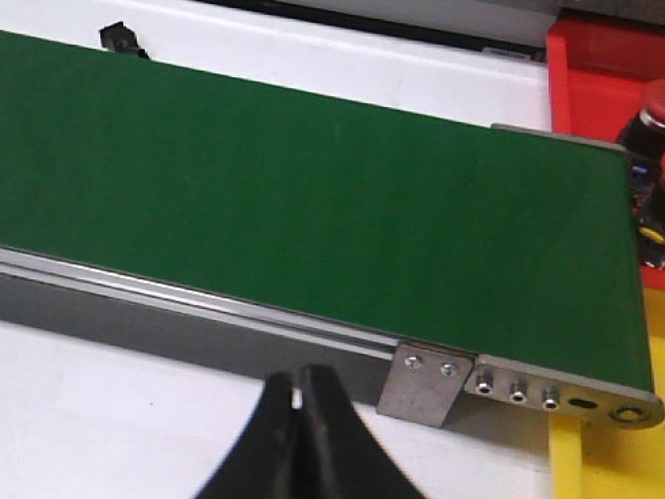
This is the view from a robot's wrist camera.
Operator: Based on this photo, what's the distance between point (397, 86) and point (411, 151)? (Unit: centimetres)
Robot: Between point (397, 86) and point (411, 151), the distance is 16 cm.
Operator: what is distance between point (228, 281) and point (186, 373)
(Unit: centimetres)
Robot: In the real scene, point (228, 281) and point (186, 373) are separated by 8 cm, point to point.
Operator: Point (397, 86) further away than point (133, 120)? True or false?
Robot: True.
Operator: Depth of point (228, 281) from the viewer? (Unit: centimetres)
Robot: From the viewpoint of this photo, point (228, 281) is 30 cm away.
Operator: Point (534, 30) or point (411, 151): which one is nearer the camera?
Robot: Looking at point (534, 30) and point (411, 151), the camera sits closer to point (411, 151).
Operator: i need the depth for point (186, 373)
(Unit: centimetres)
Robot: In this image, the depth of point (186, 373) is roughly 35 cm.
